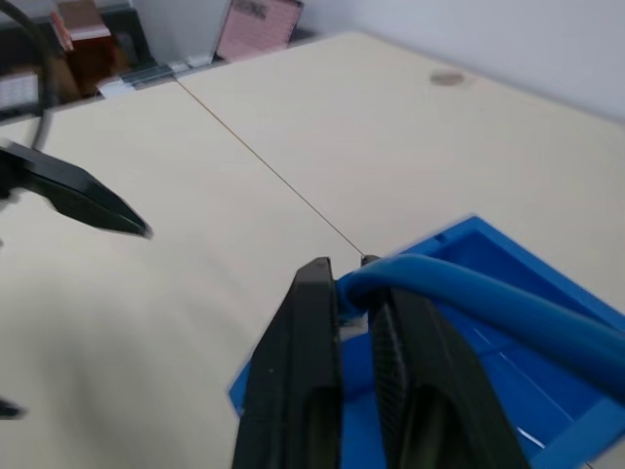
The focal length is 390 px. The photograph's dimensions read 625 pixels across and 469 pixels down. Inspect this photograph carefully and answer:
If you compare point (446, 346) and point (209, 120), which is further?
point (209, 120)

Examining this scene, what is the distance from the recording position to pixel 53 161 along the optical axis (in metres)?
0.174

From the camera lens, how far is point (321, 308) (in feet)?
0.237

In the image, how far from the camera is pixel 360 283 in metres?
0.076

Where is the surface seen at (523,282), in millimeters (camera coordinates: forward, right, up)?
(206, 116, -24)

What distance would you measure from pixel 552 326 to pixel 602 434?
0.162 m

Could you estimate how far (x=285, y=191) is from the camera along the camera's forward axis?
400mm

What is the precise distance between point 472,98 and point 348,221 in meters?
0.337

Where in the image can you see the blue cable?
(469, 289)

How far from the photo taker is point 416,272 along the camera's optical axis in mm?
64

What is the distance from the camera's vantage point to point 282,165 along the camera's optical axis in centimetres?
43.7

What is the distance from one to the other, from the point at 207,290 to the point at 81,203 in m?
0.148

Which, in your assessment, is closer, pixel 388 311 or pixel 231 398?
pixel 388 311

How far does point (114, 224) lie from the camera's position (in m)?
0.171

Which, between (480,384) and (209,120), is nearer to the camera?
(480,384)

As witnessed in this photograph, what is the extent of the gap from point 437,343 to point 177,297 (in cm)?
26.6

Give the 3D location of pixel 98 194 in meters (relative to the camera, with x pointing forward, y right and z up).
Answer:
(0.166, -0.092, 0.019)

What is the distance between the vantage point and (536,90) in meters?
0.524
